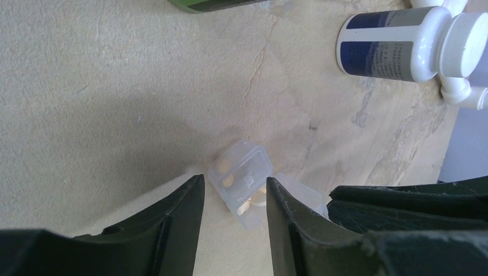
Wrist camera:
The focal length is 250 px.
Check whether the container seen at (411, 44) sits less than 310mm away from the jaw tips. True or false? true
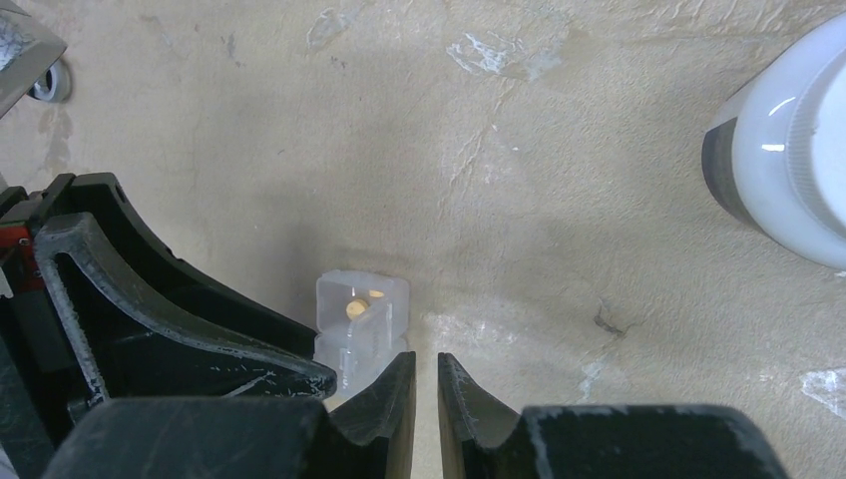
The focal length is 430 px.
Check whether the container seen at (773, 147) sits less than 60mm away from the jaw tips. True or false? false
